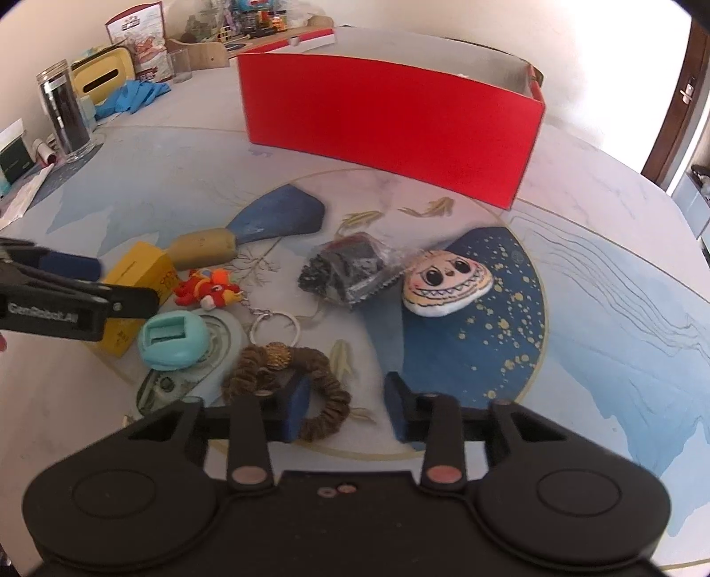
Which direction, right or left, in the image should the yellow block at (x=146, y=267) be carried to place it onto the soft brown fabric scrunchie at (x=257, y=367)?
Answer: right
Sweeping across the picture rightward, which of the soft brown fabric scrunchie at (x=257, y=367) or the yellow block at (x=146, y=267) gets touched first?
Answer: the yellow block
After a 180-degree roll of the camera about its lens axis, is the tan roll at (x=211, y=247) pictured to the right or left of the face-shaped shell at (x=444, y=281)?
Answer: right
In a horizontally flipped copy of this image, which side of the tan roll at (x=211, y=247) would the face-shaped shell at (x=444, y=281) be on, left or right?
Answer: left
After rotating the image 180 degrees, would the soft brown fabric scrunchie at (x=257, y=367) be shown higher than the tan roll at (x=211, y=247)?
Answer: yes
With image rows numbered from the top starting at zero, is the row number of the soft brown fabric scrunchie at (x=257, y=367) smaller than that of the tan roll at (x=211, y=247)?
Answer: no
